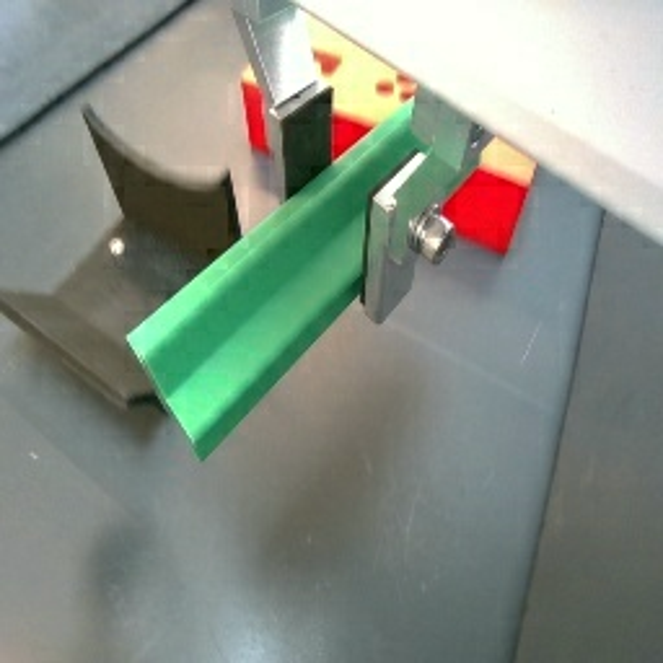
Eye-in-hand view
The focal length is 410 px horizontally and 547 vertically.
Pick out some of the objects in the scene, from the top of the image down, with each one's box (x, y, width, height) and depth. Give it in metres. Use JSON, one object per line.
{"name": "black curved bracket", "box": [0, 106, 241, 301], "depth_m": 0.289}
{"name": "red wooden block", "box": [443, 168, 85, 86], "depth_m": 0.282}

